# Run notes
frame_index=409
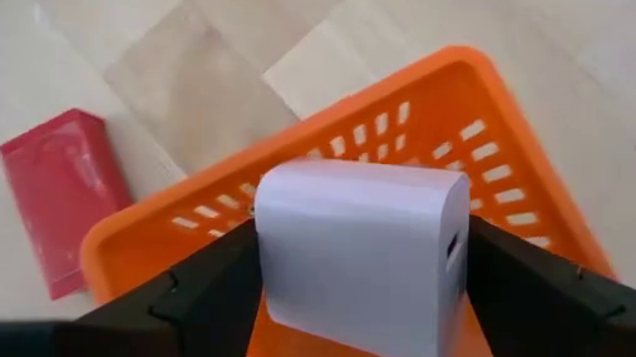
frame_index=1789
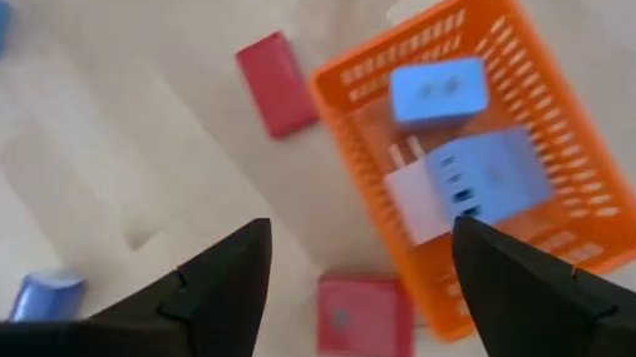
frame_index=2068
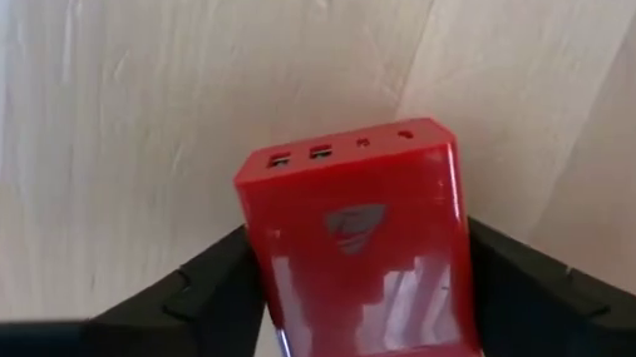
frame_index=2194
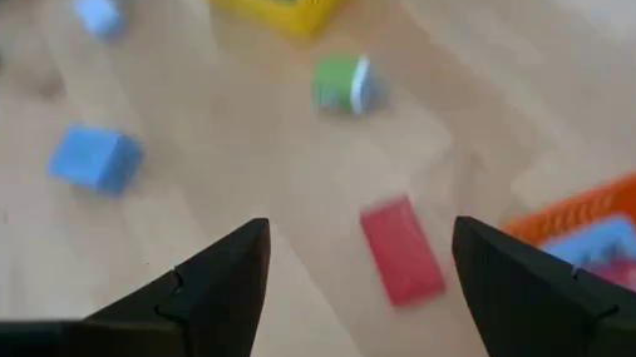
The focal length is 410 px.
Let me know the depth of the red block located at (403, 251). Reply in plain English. The red block located at (403, 251) is at a depth of 250 mm.
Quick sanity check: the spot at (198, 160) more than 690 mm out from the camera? No
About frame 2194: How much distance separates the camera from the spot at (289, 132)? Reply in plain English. The z-distance from the camera to the spot at (289, 132) is 319 mm.
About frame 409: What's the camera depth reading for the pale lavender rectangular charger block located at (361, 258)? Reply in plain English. The pale lavender rectangular charger block located at (361, 258) lies at roughly 89 mm from the camera.
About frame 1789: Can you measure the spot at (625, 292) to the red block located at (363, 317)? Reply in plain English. From the spot at (625, 292) to the red block located at (363, 317) it is 177 mm.
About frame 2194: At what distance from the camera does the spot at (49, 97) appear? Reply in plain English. The depth of the spot at (49, 97) is 396 mm.
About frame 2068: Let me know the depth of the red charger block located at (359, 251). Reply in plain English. The red charger block located at (359, 251) lies at roughly 83 mm from the camera.
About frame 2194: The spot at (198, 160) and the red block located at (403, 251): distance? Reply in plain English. The distance of the spot at (198, 160) from the red block located at (403, 251) is about 177 mm.
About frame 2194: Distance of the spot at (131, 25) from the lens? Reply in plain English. The spot at (131, 25) lies at roughly 409 mm from the camera.
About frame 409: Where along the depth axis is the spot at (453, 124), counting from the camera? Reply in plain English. The spot at (453, 124) lies at roughly 114 mm from the camera.
